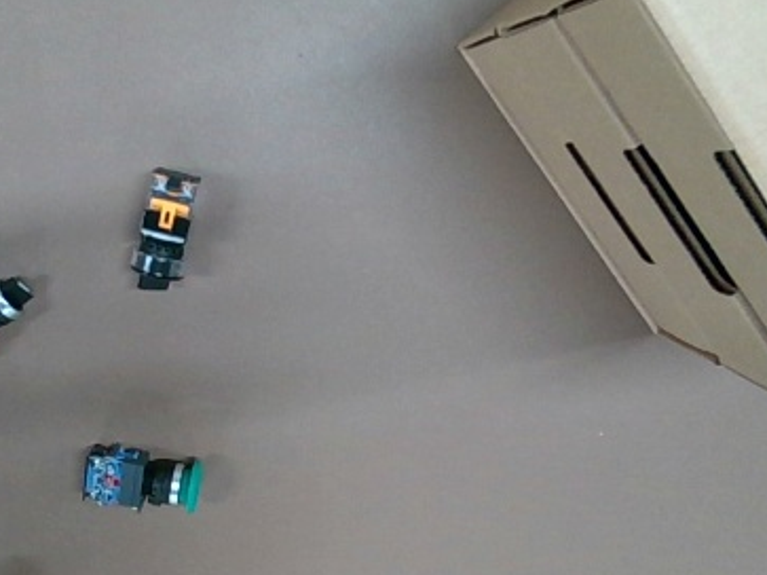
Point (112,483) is 3 centimetres above the tabletop.
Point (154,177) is 2 centimetres above the tabletop.
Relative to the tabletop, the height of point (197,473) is 2 centimetres.
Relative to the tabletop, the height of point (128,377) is 0 centimetres.
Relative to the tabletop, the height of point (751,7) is 25 centimetres.
